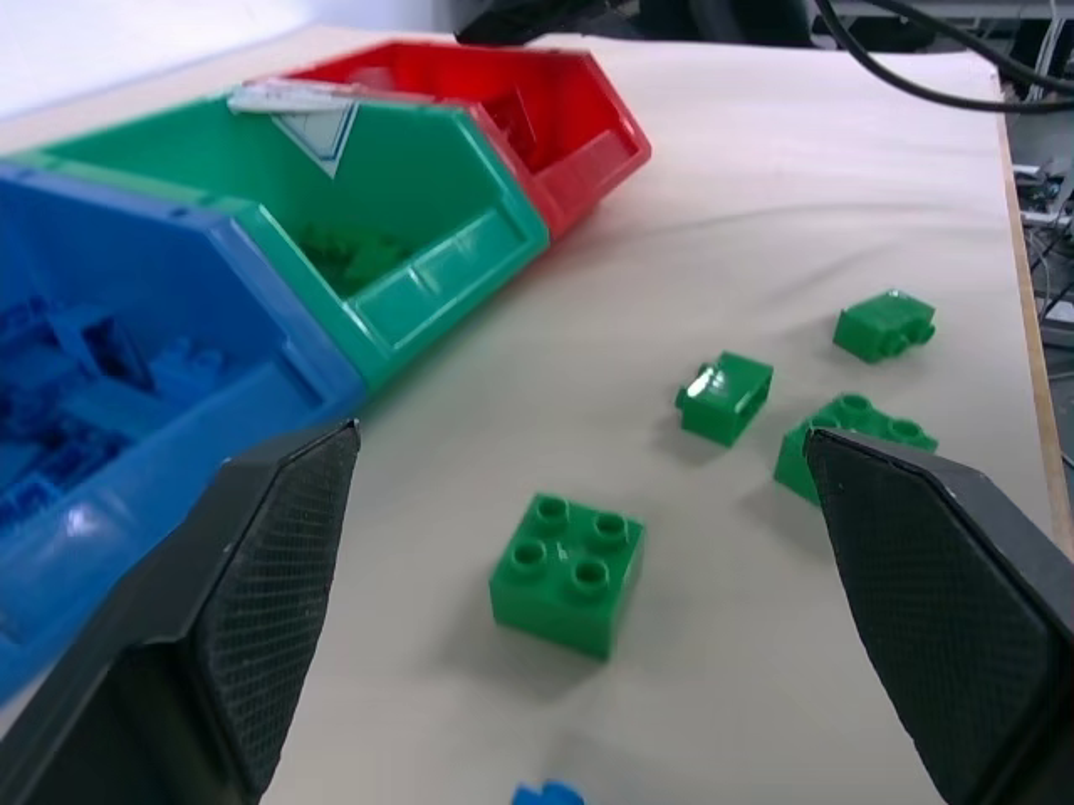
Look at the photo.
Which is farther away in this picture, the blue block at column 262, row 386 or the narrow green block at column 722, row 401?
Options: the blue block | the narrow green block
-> the narrow green block
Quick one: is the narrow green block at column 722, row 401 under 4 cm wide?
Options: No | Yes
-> Yes
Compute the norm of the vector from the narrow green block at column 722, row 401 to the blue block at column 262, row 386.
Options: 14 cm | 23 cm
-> 14 cm
